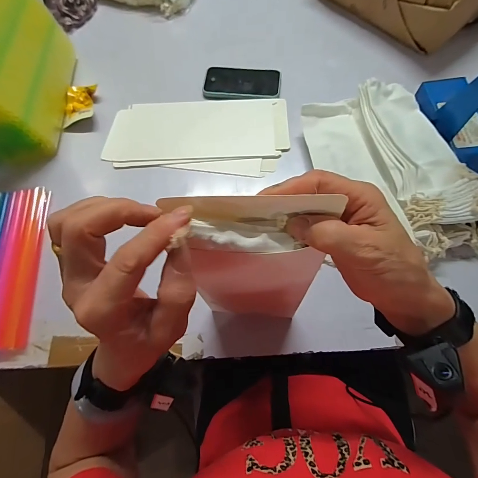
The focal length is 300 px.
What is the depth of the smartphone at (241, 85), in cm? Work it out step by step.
Edges: (204, 83), (280, 83)
Real size parallel to the image plane ~ 15.7 cm
Size in pixels = 280 - 204 = 76 px
Depth = focal length * real size / size in pixels = 300 * 15.7 / 76 = 62.0 cm
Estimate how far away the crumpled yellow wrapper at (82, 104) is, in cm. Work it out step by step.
Edges: (72, 86), (67, 128)
Real size parallel to the image plane ~ 8.7 cm
Size in pixels = sqrt((72 - 67)**2 + (128 - 86)**2) = 42 px
Depth = focal length * real size / size in pixels = 300 * 8.7 / 42 = 62.1 cm
